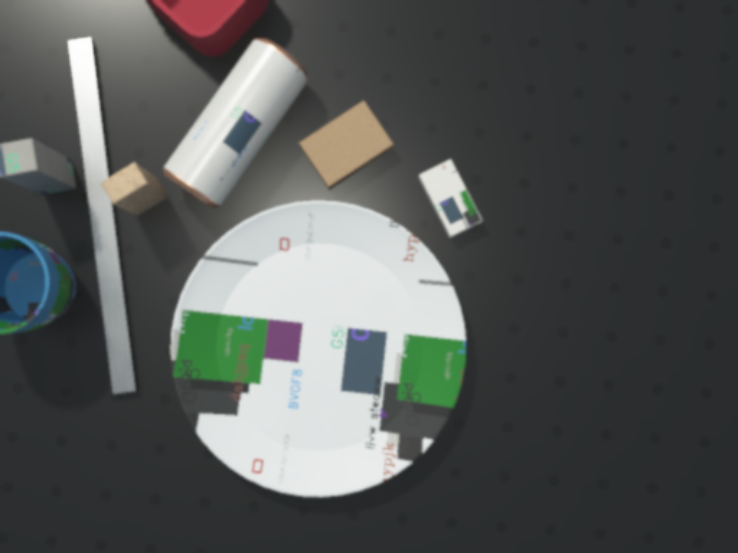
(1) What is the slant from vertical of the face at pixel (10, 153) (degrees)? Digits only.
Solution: 90
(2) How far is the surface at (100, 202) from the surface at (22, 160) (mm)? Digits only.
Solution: 82
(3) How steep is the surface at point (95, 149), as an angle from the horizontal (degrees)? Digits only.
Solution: 1
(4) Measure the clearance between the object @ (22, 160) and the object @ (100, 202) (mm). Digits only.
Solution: 11
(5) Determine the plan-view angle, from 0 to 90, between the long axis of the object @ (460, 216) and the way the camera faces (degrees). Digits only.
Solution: 30
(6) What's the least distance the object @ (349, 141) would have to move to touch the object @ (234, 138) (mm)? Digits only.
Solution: 23
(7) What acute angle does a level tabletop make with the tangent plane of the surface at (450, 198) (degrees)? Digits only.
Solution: 0
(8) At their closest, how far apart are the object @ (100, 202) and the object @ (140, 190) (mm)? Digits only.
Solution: 10
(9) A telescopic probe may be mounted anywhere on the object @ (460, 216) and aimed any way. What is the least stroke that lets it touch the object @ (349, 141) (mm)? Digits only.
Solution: 33
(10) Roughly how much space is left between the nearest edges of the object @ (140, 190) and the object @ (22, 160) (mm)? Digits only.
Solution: 42
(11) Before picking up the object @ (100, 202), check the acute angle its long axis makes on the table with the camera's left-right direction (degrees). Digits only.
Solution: 82
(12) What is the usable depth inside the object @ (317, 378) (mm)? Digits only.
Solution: 16
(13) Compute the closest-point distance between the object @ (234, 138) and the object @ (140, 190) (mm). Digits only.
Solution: 10
